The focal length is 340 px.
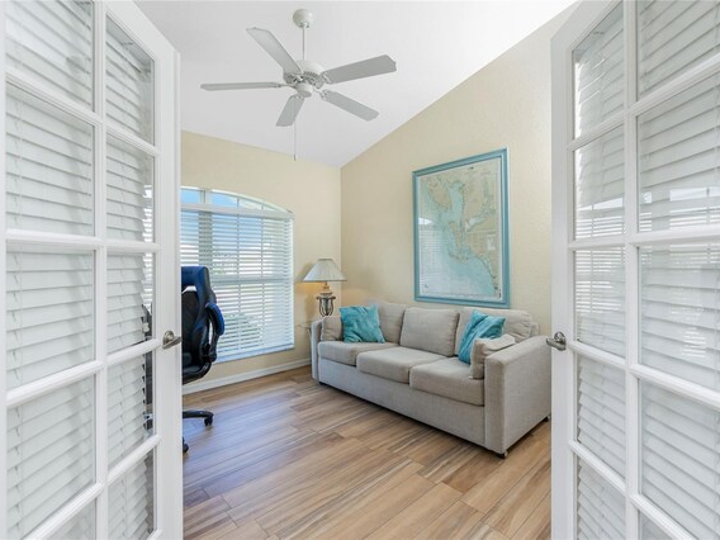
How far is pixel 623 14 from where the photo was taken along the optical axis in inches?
34.8

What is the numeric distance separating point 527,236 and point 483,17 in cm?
178

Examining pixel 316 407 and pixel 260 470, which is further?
pixel 316 407

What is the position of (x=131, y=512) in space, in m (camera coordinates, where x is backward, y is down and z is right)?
(-1.10, 0.77, -0.73)

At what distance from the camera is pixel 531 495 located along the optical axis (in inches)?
70.8

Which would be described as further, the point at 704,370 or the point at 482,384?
the point at 482,384

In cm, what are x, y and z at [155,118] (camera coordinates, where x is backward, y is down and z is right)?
(-119, -52, -70)

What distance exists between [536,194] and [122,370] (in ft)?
10.1

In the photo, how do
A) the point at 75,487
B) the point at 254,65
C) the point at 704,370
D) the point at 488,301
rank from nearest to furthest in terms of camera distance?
the point at 704,370 < the point at 75,487 < the point at 254,65 < the point at 488,301

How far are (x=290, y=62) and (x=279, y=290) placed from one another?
2681 millimetres

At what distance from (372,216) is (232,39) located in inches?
92.2

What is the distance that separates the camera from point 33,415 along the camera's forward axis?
789 millimetres

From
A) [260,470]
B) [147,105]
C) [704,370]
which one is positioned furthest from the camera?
[260,470]

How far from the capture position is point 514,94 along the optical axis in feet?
10.00

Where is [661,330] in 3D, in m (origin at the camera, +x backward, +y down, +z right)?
(-0.80, 0.14, 0.72)

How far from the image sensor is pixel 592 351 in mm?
990

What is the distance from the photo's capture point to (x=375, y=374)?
9.62 feet

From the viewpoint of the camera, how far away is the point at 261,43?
1723mm

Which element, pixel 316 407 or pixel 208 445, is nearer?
pixel 208 445

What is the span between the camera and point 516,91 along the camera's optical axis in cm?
303

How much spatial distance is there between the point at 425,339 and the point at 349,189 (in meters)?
2.30

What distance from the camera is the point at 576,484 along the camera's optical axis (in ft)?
3.63

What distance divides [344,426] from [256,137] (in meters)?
2.96
